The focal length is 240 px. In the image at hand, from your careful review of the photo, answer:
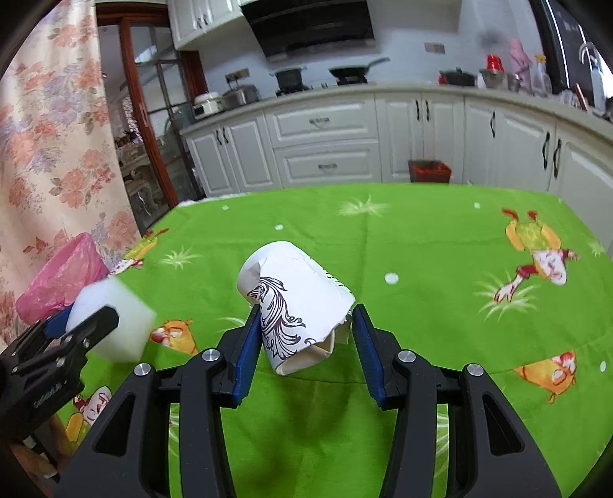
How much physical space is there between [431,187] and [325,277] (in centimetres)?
28.7

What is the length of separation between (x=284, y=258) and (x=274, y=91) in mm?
2158

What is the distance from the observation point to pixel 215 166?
5.707 ft

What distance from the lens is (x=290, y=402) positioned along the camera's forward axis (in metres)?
0.128

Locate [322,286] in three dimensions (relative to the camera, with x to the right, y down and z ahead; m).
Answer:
(0.007, 0.016, 0.114)

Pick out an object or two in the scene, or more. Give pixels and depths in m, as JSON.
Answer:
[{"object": "crumpled white paper cup", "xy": [295, 306], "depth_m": 0.104}]

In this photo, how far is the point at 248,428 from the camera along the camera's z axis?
0.116 m

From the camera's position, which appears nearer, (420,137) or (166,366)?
(166,366)

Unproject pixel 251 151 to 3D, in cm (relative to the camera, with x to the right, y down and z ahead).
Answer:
(-41.7, -74.9, 159.8)

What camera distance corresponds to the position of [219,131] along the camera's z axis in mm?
1533

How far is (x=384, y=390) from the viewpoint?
2.48 inches

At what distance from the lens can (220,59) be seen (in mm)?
1576

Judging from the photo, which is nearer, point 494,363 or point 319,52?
point 494,363

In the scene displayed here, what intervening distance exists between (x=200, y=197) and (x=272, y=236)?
2126mm

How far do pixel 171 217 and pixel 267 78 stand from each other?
1909 millimetres

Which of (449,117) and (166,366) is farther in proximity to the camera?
(449,117)

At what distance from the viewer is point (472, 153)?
1.066 m

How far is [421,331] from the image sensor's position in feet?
0.490
